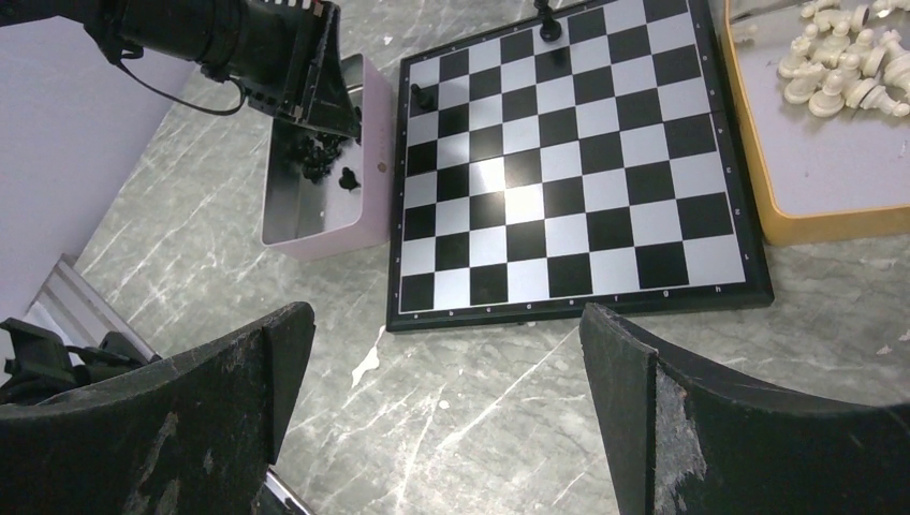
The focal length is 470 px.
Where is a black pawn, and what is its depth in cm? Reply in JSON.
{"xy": [349, 182], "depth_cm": 47.0}
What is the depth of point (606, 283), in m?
0.330
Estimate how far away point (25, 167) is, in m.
0.583
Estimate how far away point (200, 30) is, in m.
0.311
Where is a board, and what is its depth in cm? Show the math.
Pixel: (573, 193)
Edge pixels: (395, 172), (738, 149)
Span in pixels = sqrt((738 - 395)^2 + (172 - 149)^2) = 344 px
Physical span ≈ 28.0 cm
Depth = focal length * physical span / span in pixels = 470 * 28.0 / 344 = 38.3 cm
